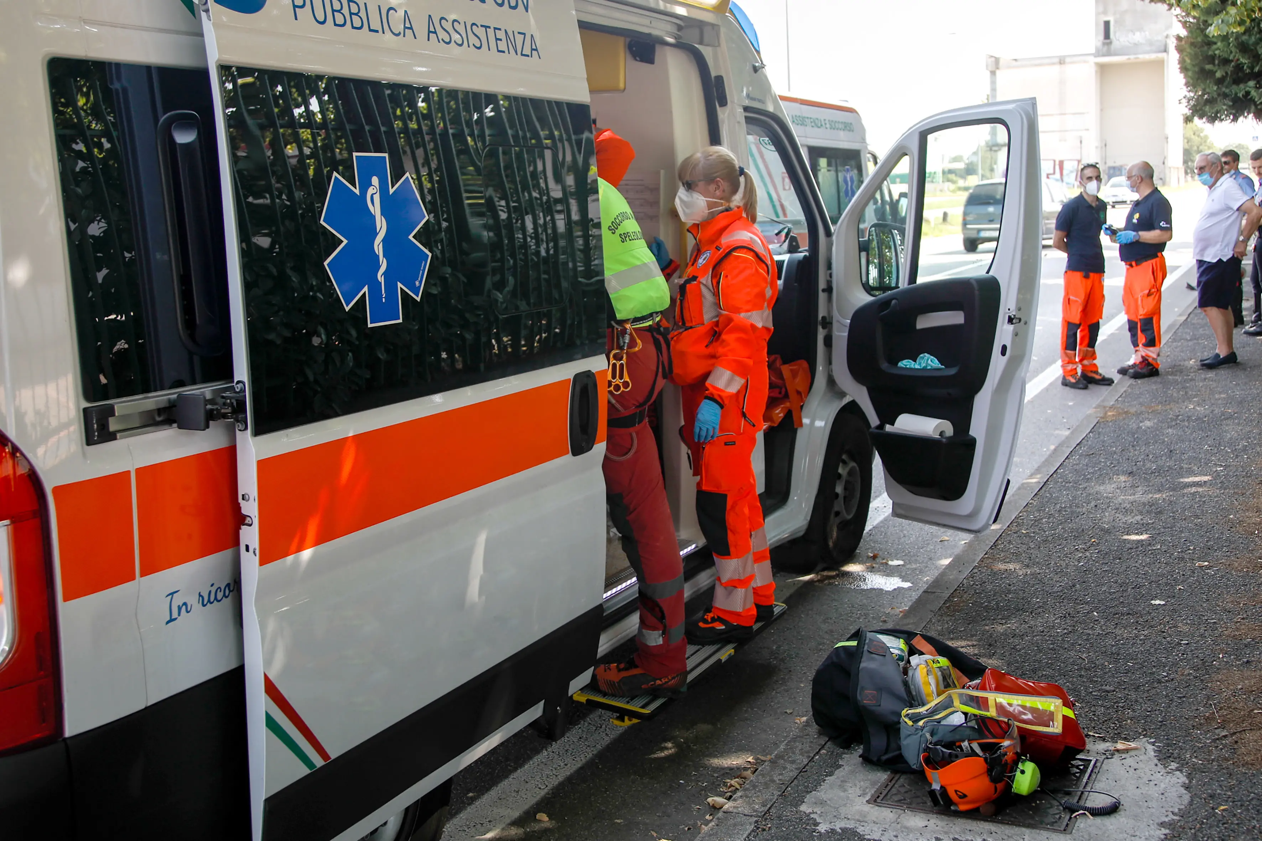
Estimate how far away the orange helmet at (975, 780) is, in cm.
296.9
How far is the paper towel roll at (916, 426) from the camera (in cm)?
451.6
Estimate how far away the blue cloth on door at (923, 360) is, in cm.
448.8
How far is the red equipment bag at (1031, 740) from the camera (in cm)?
312.7
